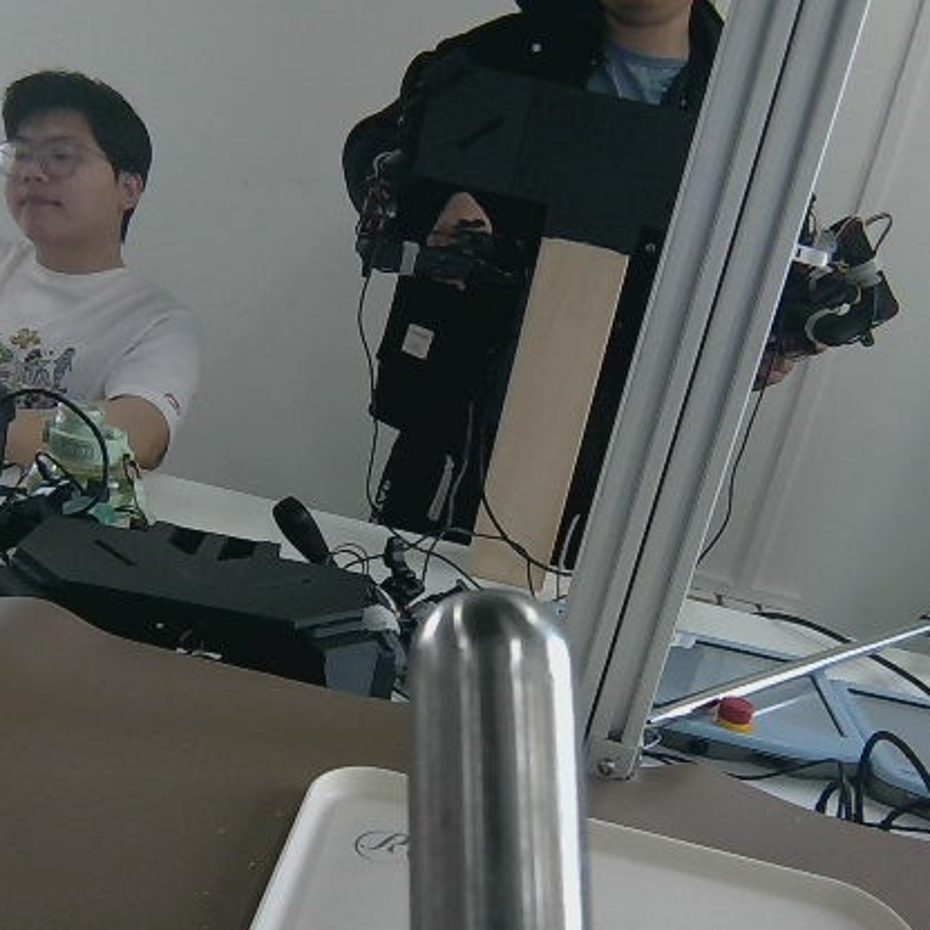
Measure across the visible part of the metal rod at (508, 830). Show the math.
Physical span ≈ 1.8 cm
Endpoints: (412, 833), (582, 828)
Apparent span = √((582 − 412)² + (833 − 828)²) = 170 px
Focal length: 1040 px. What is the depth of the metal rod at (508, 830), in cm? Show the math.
Distance from the camera = focal length × physical span ÷ apparent span = 1040 × 1.8 ÷ 170 = 11.0 cm
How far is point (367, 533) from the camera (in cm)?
129.6
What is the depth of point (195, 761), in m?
0.54
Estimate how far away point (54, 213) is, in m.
1.57
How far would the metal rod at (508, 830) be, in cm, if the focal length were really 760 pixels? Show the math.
Distance from the camera = focal length × physical span ÷ apparent span = 760 × 1.8 ÷ 170 = 8.0 cm
